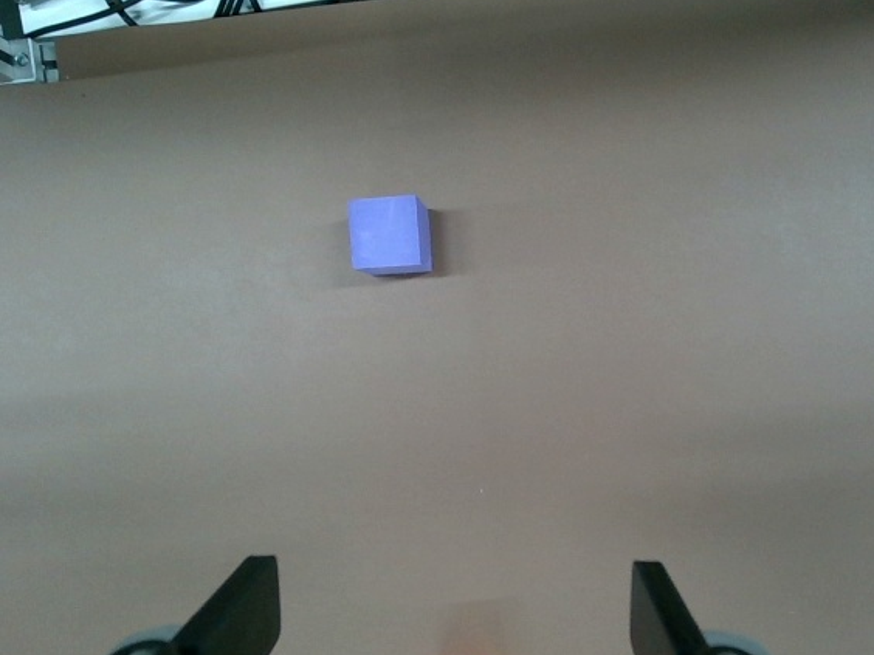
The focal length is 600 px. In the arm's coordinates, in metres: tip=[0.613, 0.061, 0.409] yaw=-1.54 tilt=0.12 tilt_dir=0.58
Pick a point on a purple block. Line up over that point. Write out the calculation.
Purple block: pixel (389, 236)
Going straight down, the gripper lands at: (511, 409)
Error right in the image ≈ -0.100 m
Error up in the image ≈ 0.156 m
Image right, in the arm's axes = (cos(yaw), sin(yaw)) = (cos(-1.54), sin(-1.54)) = (0.031, -1.000)
Image up, in the arm's axes = (-sin(yaw), cos(yaw)) = (1.000, 0.031)
Move = error right × image right + error up × image up = -0.100 × (0.031, -1.000) + 0.156 × (1.000, 0.031) = (0.153, 0.105) m
New position = tip + move = (0.613, 0.061) + (0.153, 0.105) = (0.766, 0.166) m
Distance to move = √(0.153² + 0.105²) = 0.186 m
Already lined up (within 0.02 m)? 0.186 ≥ 0.02, so no
